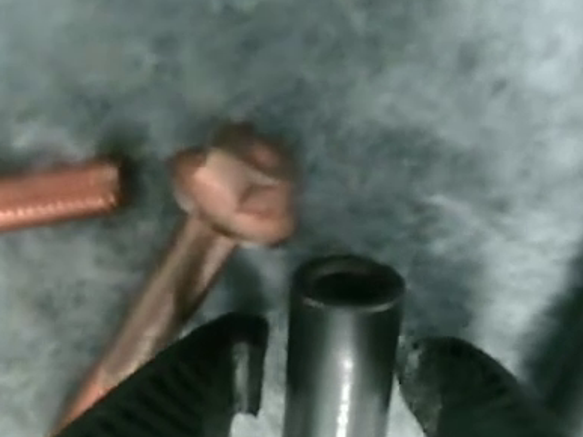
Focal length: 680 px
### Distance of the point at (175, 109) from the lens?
0.100 m

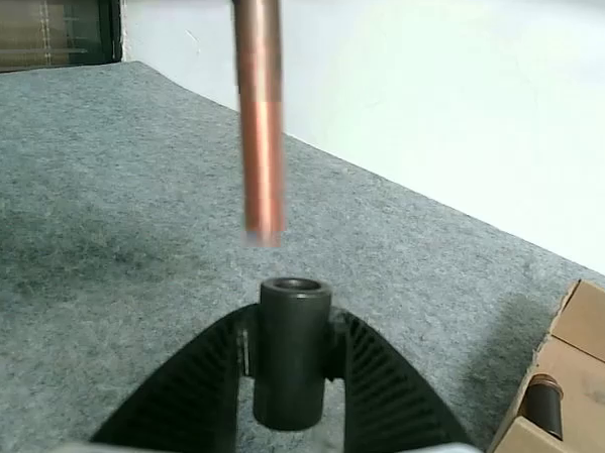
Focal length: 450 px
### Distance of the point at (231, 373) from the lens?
0.104 m

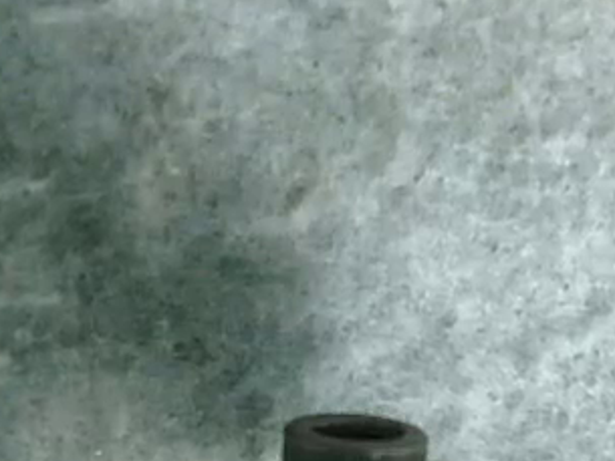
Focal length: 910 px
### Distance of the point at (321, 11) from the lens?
0.171 m

